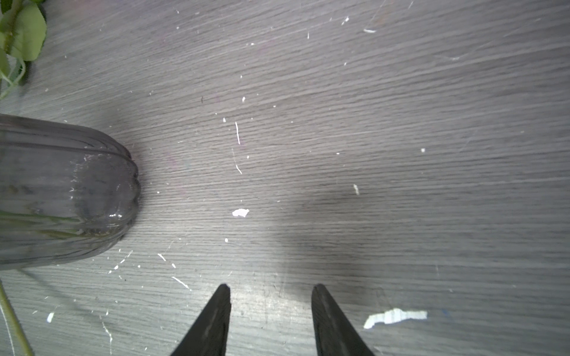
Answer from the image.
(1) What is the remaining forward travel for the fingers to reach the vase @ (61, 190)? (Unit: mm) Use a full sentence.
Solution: In the pointing direction, the distance still to close between the jaws and the vase @ (61, 190) is 54 mm.
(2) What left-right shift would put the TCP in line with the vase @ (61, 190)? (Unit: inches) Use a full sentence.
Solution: The lateral offset of the vase @ (61, 190) from the gripper fingertips is 5.4 in to the left.
